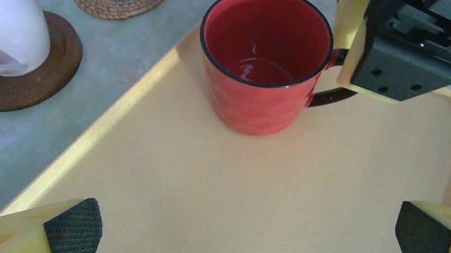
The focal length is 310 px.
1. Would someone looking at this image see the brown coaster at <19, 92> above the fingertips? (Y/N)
Y.
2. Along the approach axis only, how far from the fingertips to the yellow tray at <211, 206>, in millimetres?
About 92 mm.
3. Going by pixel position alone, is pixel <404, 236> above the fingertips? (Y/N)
N.
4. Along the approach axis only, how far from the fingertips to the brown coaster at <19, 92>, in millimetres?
About 157 mm.
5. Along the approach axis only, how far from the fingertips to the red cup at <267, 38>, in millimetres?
About 189 mm.
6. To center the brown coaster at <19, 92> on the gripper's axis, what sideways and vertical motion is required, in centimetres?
19.6 cm to the left; 4.8 cm down.
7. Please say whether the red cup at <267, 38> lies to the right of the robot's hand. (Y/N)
Y.
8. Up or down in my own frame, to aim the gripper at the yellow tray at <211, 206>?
Down.
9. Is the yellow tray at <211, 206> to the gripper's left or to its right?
Left.
